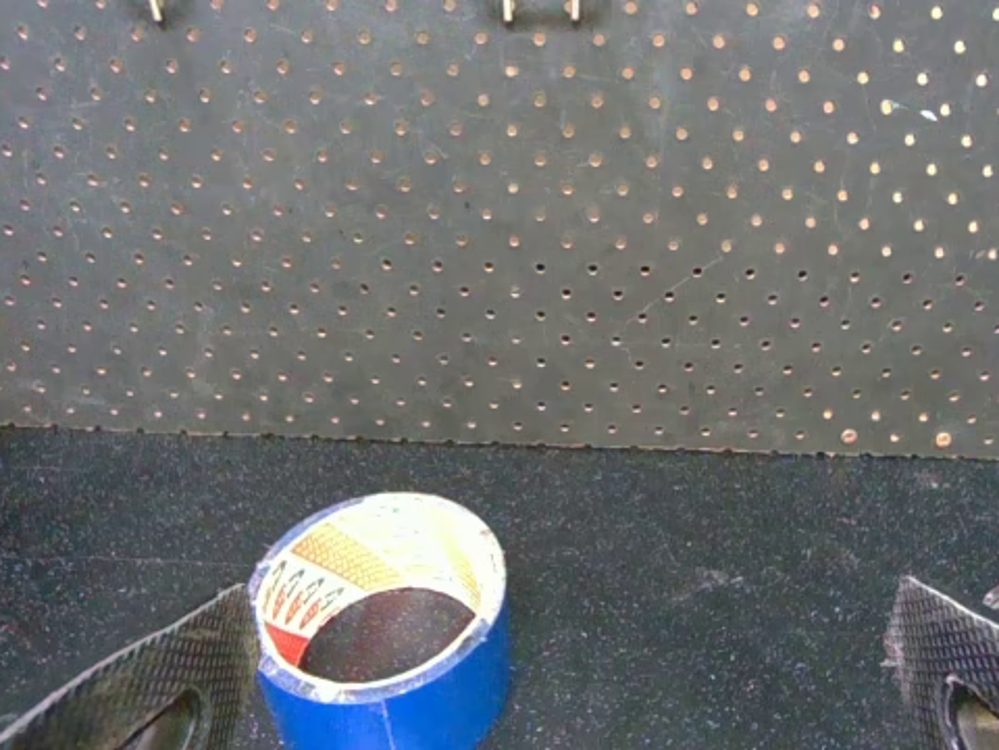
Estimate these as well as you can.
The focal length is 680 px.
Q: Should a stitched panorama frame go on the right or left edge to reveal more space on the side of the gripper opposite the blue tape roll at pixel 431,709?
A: right
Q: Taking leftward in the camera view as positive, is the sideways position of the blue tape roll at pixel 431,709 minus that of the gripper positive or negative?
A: positive
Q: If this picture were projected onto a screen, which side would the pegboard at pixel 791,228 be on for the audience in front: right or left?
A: right
